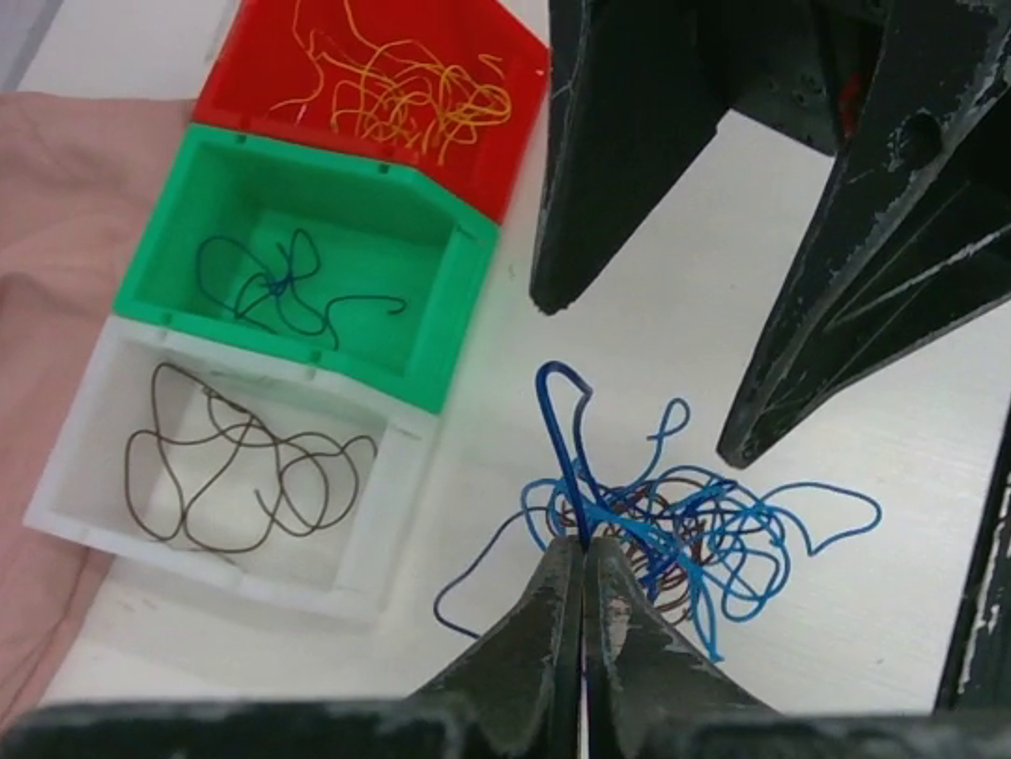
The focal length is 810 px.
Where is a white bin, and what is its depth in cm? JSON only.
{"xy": [337, 559], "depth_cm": 47.3}
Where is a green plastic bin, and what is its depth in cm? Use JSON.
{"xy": [311, 260], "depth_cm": 51.8}
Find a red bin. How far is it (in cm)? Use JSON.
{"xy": [382, 79], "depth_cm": 50.4}
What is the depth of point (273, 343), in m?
0.425
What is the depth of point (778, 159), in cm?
50.8
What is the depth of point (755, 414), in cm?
17.4
